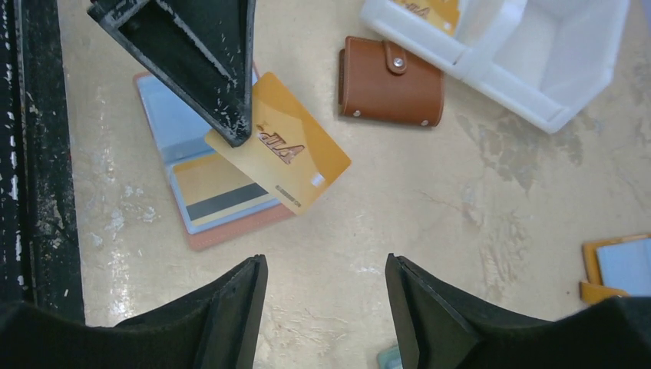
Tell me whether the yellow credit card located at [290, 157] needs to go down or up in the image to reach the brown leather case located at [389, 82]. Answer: Up
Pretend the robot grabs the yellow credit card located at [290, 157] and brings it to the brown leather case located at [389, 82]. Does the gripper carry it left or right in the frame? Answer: Right
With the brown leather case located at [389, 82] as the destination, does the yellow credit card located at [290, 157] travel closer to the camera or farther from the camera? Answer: Farther
